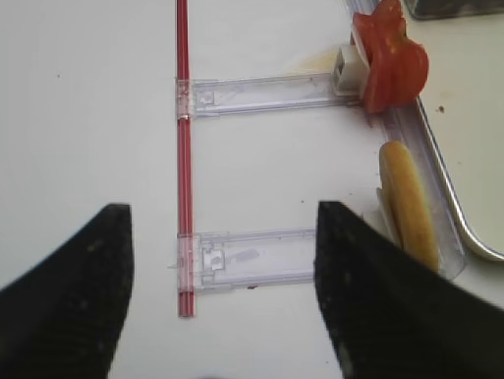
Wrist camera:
| the red strip @ (186, 223) sideways distance from gripper | 2.5 cm left |
| jaw tips to the red strip @ (186, 223) forward along the approach axis | 19.7 cm |
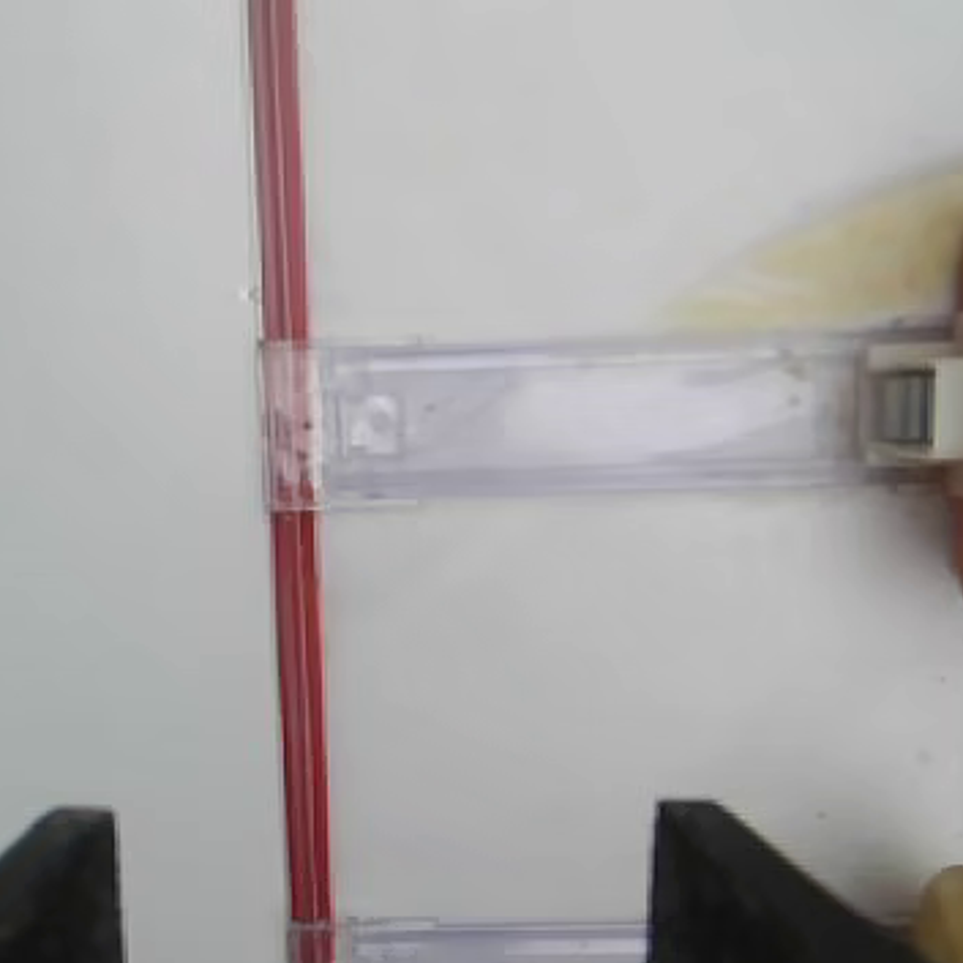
| the red strip @ (309, 833) sideways distance from gripper | 1.6 cm left |
| jaw tips to the red strip @ (309, 833) forward along the approach axis | 17.9 cm |
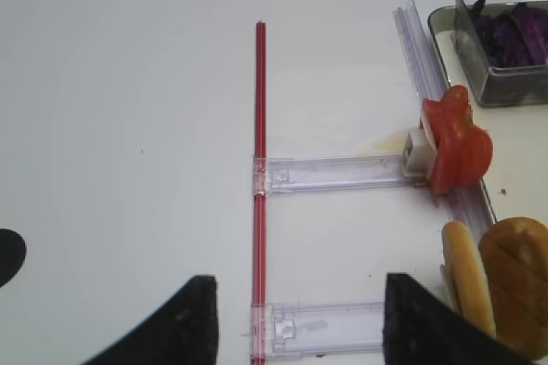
| the red strip @ (258, 285) sideways distance from gripper | 3.0 cm left |
| jaw tips to the red strip @ (258, 285) forward along the approach axis | 20.3 cm |
